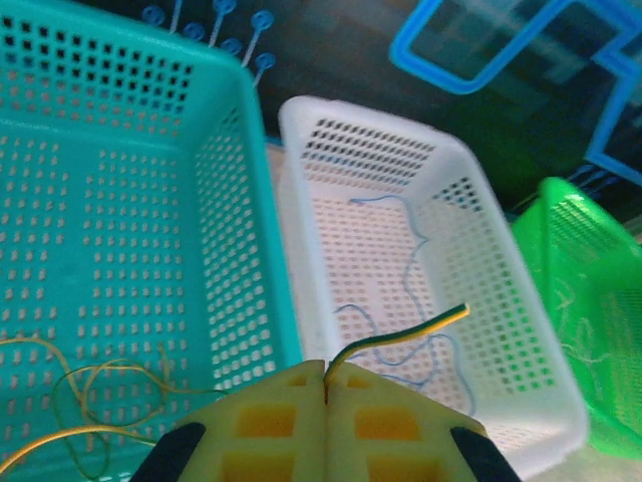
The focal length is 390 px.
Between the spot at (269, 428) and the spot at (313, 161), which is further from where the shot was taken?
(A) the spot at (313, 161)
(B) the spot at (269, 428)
(A) the spot at (313, 161)
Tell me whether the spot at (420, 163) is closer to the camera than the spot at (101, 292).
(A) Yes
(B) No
(B) No
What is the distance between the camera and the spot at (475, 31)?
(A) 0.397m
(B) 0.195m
(A) 0.397m
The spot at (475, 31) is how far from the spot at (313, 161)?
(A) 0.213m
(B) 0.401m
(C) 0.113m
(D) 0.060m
(A) 0.213m
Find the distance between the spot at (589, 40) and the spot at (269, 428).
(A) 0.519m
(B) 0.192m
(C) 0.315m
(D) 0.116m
(A) 0.519m
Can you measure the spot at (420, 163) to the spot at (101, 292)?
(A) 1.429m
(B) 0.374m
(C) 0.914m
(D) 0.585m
(B) 0.374m
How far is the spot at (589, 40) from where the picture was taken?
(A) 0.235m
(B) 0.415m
(B) 0.415m
